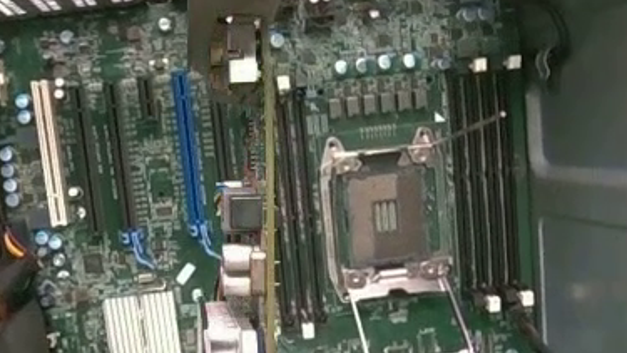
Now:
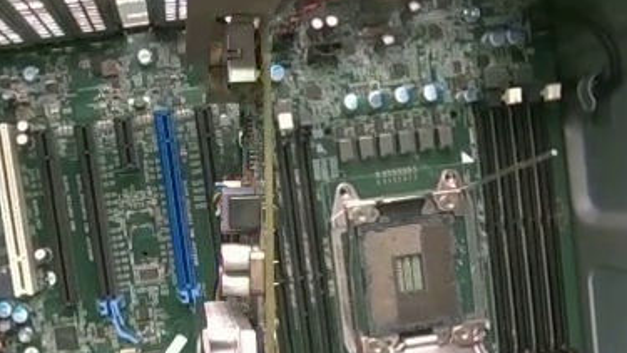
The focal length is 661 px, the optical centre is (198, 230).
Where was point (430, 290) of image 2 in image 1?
[403, 230]
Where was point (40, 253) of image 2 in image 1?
[73, 191]
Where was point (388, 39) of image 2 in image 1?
[374, 13]
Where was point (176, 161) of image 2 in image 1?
[189, 115]
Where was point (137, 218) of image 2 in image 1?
[155, 163]
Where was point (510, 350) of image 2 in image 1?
[470, 282]
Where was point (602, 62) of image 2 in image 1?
[555, 38]
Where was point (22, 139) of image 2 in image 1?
[59, 94]
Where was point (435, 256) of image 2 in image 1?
[408, 202]
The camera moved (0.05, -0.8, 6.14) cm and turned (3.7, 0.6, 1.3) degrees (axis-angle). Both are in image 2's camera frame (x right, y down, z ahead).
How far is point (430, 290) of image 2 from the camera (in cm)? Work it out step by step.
In image 1: (403, 230)
Lens distortion: small
Without the rotation = (403, 230) rotated by (-3.7, -0.6, -1.3) degrees = (396, 268)
Parallax in x = 396 - 430 = -34 px
Pixels from centre = 396 - 198 = 198 px
Depth = (focal length * move right - pixels from centre * move ahead) / parallax = (661 * 0.05 - 198 * 6.14) / (-34) = (33.05 - 1215.72) / (-34) = -1182.67 / (-34) = 34.8 cm
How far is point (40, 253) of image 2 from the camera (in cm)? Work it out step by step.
In image 1: (73, 191)
Lens distortion: small
Without the rotation = (73, 191) rotated by (-3.7, -0.6, -1.3) degrees = (66, 237)
Parallax in x = 66 - 40 = 26 px
Pixels from centre = 66 - 198 = -132 px
Depth = (focal length * move right - pixels from centre * move ahead) / parallax = (661 * 0.05 - (-132) * 6.14) / 26 = (33.05 - (-810.48)) / 26 = 843.53 / 26 = 32.4 cm
